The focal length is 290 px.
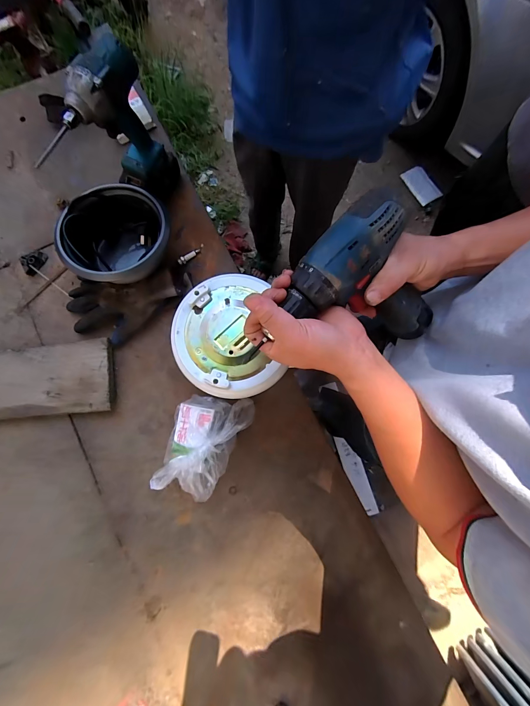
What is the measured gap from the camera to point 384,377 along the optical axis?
0.30 metres

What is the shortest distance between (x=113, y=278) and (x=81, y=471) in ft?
1.17

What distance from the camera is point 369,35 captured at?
0.47 metres

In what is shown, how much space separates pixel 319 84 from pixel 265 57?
0.11 metres

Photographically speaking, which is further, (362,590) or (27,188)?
(27,188)

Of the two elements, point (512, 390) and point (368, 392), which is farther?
point (368, 392)

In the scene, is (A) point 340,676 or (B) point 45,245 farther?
(B) point 45,245

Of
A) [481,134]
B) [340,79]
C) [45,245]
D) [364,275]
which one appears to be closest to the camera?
[364,275]

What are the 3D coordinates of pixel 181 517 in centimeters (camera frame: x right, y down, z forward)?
(-15.2, 29.4, 53.8)

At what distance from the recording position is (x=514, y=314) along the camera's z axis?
0.27 m

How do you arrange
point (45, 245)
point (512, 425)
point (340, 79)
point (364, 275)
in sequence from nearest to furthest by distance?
point (512, 425) → point (364, 275) → point (340, 79) → point (45, 245)

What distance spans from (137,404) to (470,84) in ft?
5.13

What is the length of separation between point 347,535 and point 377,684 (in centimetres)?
22.7

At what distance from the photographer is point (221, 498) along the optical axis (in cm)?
54.1

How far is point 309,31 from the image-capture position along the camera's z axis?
45.0 centimetres

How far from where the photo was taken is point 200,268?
59.4cm

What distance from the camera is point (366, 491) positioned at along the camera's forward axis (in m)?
1.32

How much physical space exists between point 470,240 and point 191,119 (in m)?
1.83

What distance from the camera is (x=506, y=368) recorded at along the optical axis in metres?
0.26

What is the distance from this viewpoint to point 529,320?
243 mm

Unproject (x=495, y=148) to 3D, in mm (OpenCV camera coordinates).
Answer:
(561, -501, 721)

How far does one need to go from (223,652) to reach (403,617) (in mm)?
308

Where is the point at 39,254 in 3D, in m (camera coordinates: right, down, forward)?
(-0.465, -0.204, 0.581)
